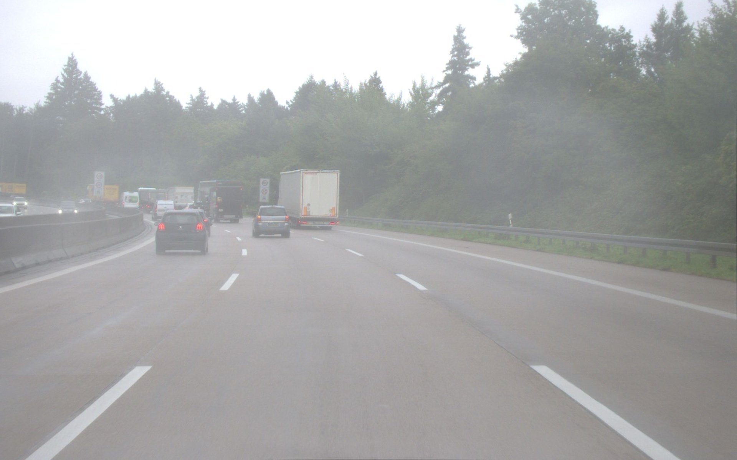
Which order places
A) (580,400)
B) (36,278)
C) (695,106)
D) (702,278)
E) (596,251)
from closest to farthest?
(580,400) → (36,278) → (702,278) → (596,251) → (695,106)

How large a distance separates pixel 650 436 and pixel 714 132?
46347 mm

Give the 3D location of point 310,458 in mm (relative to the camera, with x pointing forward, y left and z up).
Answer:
(8052, 341, -1417)

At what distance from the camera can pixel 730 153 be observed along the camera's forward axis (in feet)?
165

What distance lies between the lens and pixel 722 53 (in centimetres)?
5139

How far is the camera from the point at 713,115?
54.4m

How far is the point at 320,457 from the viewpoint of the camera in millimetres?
8169

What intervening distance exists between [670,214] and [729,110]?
487 centimetres

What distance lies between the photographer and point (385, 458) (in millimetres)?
8132

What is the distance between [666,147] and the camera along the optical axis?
62584 mm

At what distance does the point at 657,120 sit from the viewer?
63.6m

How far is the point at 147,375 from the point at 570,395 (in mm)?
3866

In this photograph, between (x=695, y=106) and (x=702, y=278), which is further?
(x=695, y=106)

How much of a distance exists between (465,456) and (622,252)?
3312 centimetres

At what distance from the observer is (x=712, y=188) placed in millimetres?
44951

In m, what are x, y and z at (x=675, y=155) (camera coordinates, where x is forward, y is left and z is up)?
(60.38, -14.20, 3.21)

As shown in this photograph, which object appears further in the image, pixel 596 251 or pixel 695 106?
pixel 695 106

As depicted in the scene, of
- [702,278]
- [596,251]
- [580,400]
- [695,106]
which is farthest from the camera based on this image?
[695,106]

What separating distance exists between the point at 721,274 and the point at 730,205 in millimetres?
14500

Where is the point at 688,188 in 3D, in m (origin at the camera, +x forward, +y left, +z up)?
(48.49, -11.87, 1.35)

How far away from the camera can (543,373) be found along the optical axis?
12.3 metres

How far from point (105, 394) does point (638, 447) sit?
445 centimetres
